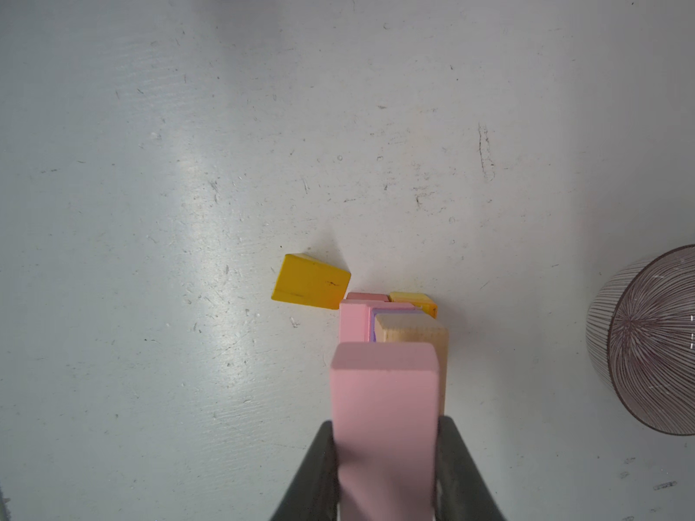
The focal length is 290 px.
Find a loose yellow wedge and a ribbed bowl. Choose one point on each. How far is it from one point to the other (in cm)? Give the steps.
Loose yellow wedge: pixel (311, 281), depth ≈ 20.2 cm
Ribbed bowl: pixel (680, 337), depth ≈ 21.0 cm
Offset in the image plane ≈ 26.7 cm
Depth offset = 21.0 - 20.2 = 0.8 cm
Straight-line distance = √(offset in the image plane² + depth offset²) = √(26.7² + 0.8²) = 26.7 cm
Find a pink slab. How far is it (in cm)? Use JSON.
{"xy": [385, 396], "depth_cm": 7.8}
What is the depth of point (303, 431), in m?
0.231
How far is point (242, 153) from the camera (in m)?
0.218
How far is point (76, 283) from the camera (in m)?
0.217
